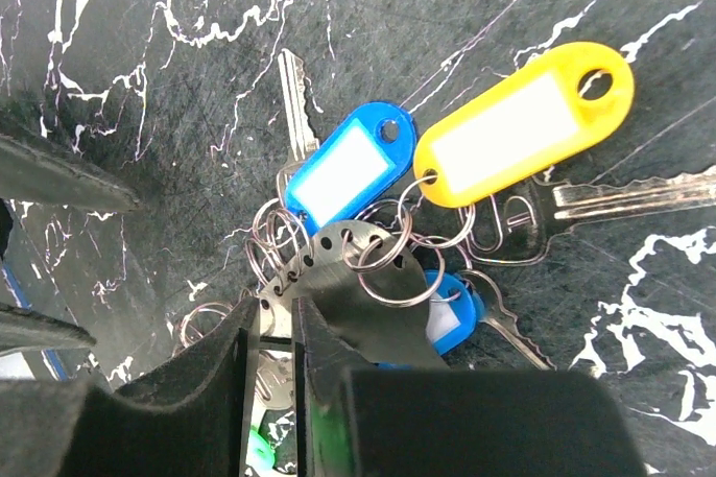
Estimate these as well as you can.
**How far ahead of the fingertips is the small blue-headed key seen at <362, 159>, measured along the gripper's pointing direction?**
about 2 cm

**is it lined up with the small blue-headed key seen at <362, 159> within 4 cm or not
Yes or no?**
no

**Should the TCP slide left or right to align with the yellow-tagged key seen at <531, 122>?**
right

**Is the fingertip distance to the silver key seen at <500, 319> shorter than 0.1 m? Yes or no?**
yes

